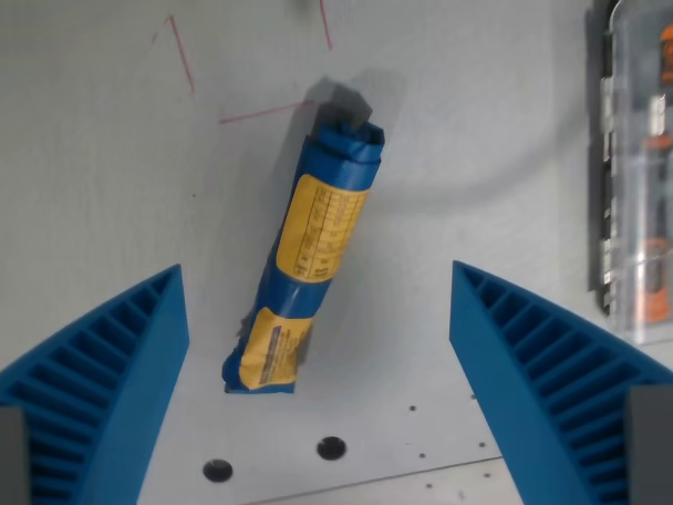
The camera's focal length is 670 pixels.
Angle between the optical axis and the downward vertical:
25°
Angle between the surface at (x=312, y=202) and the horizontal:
36°
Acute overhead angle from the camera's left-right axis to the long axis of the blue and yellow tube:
72°
